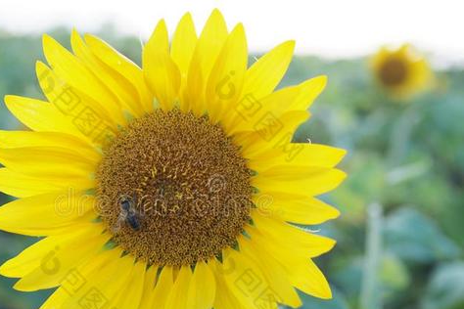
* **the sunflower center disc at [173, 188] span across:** 8 cm
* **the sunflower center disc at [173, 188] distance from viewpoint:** 56 cm
